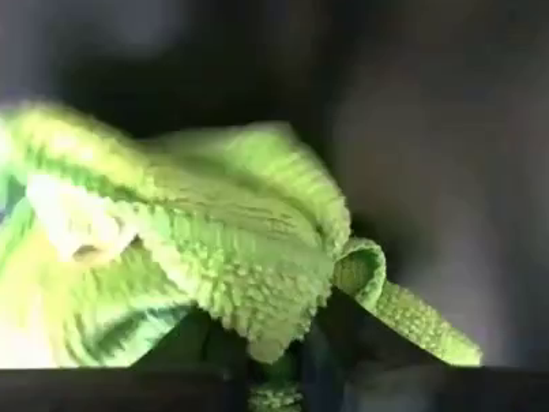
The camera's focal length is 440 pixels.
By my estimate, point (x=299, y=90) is 76 mm from the camera.
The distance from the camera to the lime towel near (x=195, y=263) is 70 mm.
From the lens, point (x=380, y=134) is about 81 mm away.
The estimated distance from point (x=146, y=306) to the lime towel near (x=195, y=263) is 14 mm.
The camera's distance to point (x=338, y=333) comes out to 70 mm.
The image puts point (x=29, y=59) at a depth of 69 mm.
